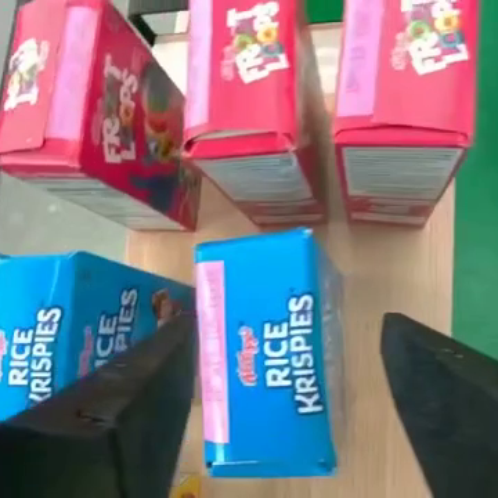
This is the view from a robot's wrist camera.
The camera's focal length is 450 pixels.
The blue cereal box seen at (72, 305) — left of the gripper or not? yes
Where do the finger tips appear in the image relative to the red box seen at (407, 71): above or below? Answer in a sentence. In the image, the finger tips are below the red box seen at (407, 71).
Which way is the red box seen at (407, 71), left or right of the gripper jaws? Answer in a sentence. With the gripper as reference, the red box seen at (407, 71) sits to the right.
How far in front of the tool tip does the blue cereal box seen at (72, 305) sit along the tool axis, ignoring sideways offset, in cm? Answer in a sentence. Depth-wise, along the approach, the blue cereal box seen at (72, 305) lies in front of the fingers by 4.5 centimetres.
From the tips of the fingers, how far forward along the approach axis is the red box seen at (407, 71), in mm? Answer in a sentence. The fingertips would draw even with the red box seen at (407, 71) after a forward move of 53 millimetres.
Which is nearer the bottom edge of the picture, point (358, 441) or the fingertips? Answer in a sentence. Point (358, 441) is closer to the bottom edge than the fingertips.
